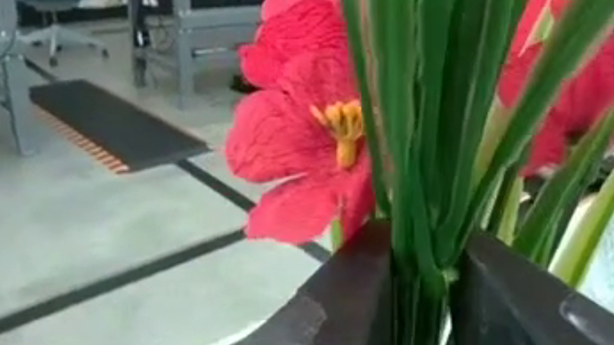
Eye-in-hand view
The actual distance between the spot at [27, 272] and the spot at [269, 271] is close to 0.8 metres.
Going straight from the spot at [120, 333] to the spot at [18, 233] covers 0.8 metres.
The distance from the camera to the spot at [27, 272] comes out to 2.0 metres.
